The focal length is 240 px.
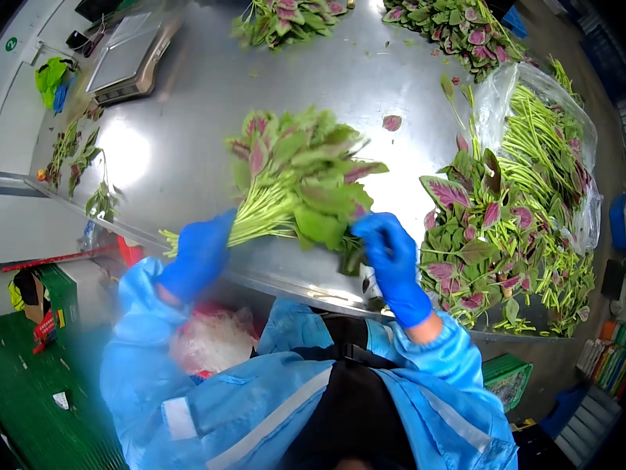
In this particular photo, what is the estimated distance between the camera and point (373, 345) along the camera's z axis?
15.07 inches

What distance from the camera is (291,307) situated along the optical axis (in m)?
0.554

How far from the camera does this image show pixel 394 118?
0.507 metres

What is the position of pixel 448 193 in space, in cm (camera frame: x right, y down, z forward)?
(31.3, -9.4, 48.9)

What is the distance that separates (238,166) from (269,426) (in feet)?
1.611

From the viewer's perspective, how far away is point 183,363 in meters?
0.966

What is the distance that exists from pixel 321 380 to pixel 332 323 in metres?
0.196

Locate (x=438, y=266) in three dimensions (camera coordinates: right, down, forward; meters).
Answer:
(0.278, 0.070, 0.479)

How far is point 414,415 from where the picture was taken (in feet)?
0.623

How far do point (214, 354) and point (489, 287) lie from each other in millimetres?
1108

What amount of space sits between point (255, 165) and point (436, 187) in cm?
39.3

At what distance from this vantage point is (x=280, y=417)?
0.180m

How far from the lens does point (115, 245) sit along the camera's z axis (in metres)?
1.136

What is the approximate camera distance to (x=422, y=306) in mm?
303

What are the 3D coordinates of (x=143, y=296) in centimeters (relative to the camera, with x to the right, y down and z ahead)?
(-22.5, 8.5, 25.7)

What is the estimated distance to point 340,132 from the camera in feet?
1.334

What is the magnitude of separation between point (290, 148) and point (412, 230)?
1.068 feet
